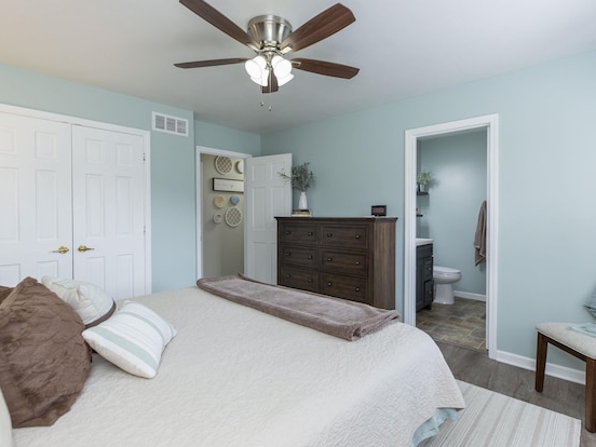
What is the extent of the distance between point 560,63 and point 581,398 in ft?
8.19

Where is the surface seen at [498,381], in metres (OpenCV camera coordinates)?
(1.56, 1.23, 2.45)

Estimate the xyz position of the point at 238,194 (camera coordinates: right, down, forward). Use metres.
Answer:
(-1.07, -0.52, 5.81)

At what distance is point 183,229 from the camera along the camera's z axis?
12.9 feet

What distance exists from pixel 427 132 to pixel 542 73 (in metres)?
1.00

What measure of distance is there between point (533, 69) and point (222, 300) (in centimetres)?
304

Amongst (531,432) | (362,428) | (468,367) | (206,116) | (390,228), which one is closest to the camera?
(362,428)

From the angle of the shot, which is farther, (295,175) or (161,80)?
(295,175)

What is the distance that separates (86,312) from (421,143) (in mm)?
4967

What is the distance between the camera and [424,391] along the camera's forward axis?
142 cm

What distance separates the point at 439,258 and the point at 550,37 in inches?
139

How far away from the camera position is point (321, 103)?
3517 millimetres

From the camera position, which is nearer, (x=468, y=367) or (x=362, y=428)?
(x=362, y=428)

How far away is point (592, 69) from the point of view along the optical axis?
2312mm

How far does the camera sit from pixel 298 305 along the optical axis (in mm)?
1968

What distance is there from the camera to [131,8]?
6.33 feet

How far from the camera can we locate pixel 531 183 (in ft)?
8.50

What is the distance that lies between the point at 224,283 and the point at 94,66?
6.92 feet

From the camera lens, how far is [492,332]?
2.82 m

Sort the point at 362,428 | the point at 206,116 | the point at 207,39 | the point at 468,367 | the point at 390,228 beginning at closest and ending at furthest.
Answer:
the point at 362,428, the point at 207,39, the point at 468,367, the point at 390,228, the point at 206,116

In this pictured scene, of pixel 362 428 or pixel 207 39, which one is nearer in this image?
pixel 362 428

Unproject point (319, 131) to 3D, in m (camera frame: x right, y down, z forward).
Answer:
(0.28, -1.20, 4.17)

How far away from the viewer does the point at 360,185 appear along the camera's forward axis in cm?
377
